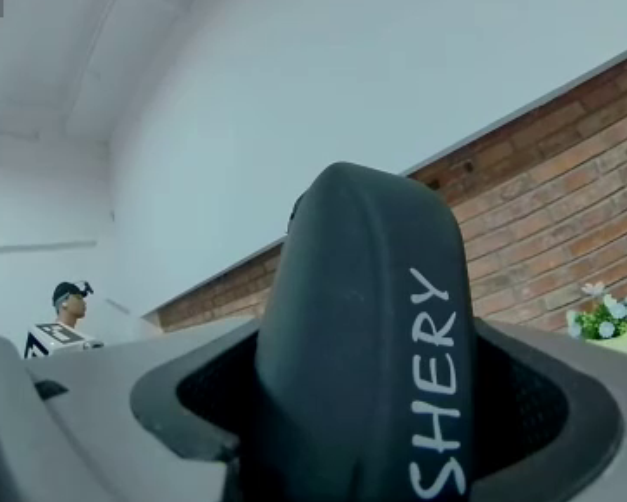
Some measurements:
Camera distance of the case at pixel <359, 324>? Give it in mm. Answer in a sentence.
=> I'd say 76mm.
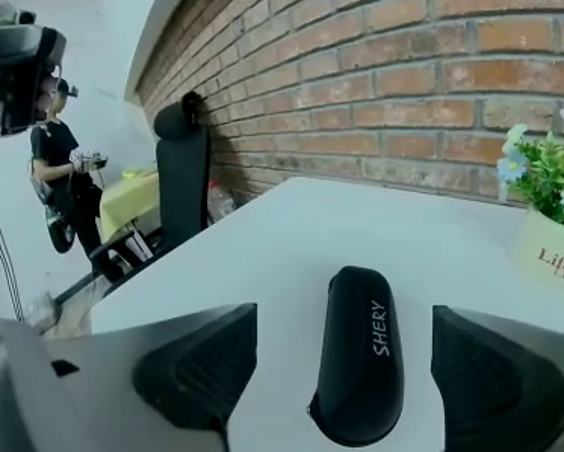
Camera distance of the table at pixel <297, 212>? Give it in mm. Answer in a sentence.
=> I'd say 499mm.
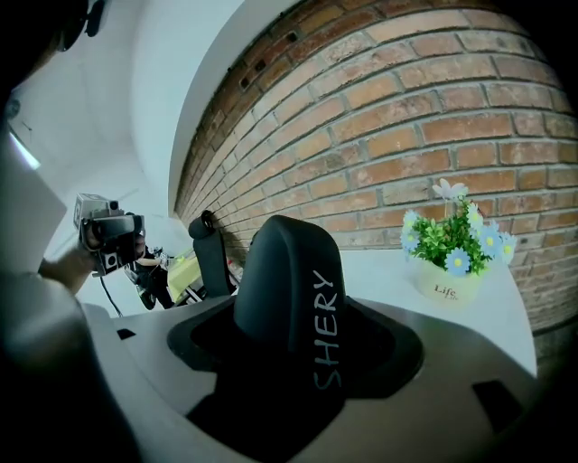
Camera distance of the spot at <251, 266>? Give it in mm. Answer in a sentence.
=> I'd say 99mm.
